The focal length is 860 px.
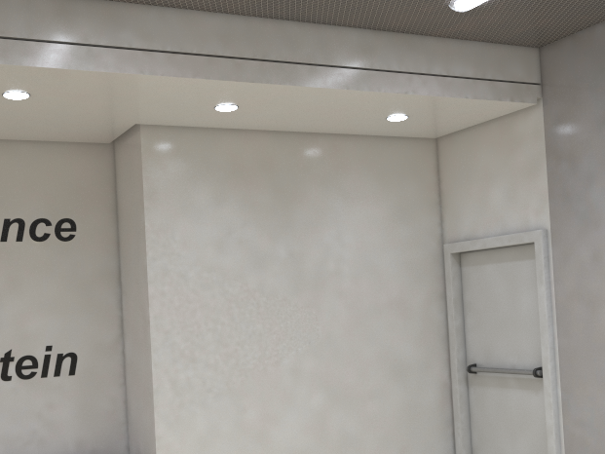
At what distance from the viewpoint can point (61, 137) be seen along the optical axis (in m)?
7.92

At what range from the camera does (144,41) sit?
610cm

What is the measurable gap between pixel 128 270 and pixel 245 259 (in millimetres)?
1117

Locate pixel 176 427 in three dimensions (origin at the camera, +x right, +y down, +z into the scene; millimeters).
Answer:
(-1105, 1759, 7462)

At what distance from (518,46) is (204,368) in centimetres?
396

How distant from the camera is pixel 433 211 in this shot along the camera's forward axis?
901 cm

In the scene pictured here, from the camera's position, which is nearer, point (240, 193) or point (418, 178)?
point (240, 193)

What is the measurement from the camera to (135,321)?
25.7ft

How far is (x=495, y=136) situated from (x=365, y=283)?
73.0 inches

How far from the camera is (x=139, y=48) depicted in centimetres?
608

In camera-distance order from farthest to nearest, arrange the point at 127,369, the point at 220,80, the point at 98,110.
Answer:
the point at 127,369
the point at 98,110
the point at 220,80

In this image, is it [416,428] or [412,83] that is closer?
[412,83]

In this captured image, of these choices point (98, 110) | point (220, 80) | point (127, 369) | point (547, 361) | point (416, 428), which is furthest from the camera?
point (416, 428)

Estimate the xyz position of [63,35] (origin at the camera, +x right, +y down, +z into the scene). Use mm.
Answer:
(-1604, -1282, 5837)

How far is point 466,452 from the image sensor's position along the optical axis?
28.4 ft

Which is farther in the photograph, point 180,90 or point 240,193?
point 240,193

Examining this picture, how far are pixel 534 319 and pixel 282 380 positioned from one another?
237cm

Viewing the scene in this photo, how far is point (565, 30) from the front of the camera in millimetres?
7377

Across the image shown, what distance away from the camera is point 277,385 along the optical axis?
7963 mm

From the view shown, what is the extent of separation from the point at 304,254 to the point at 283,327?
28.9 inches

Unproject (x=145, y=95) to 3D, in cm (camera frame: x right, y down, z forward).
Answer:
(-120, -100, 664)

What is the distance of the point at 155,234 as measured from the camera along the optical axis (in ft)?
24.9

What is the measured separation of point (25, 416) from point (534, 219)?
493 cm
